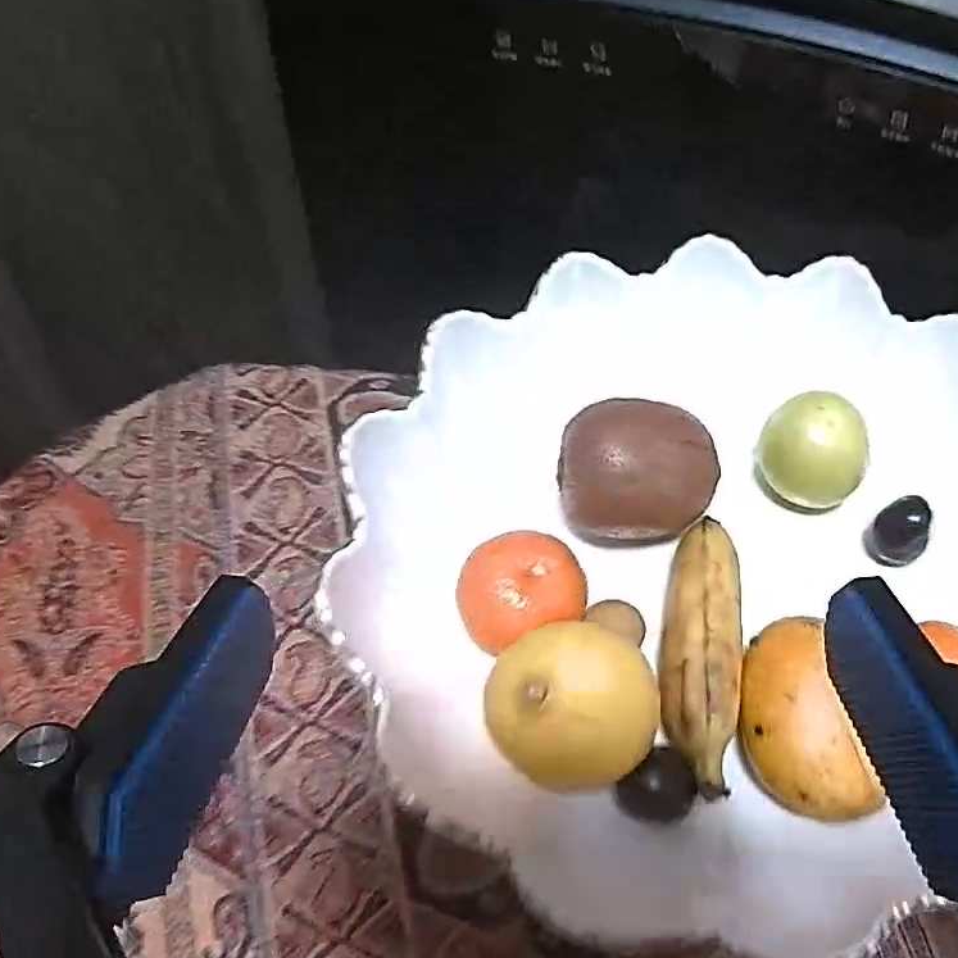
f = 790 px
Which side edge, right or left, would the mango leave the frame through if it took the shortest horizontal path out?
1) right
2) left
1
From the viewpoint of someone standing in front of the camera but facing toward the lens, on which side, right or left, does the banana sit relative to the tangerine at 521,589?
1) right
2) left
2
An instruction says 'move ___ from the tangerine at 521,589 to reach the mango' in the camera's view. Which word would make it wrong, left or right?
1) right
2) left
2
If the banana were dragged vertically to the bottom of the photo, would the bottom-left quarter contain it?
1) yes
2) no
2
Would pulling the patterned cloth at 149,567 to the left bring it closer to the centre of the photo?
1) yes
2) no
2
